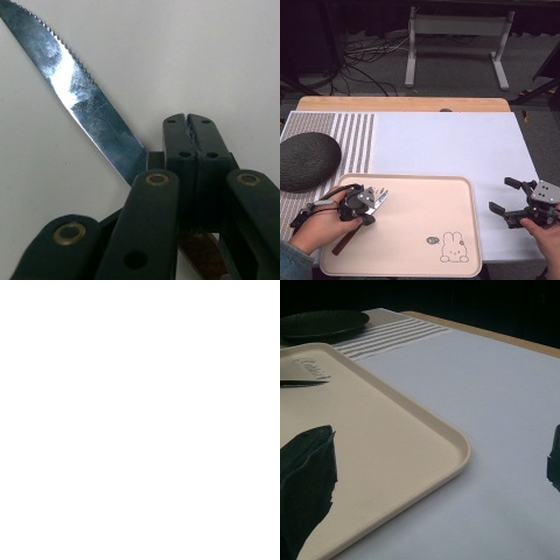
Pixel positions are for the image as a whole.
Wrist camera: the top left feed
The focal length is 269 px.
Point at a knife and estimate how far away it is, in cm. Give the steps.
Location: (72, 87)
Edge pixels: (56, 93), (85, 72)
Size in the image = sqrt((85 - 56)^2 + (93 - 72)^2) = 36 px
True size: about 1.4 cm
Depth = focal length * true size / size in the image = 269 * 1.4 / 36 = 10.5 cm
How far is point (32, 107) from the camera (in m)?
0.10
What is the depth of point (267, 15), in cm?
11.1
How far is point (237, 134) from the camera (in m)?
0.11
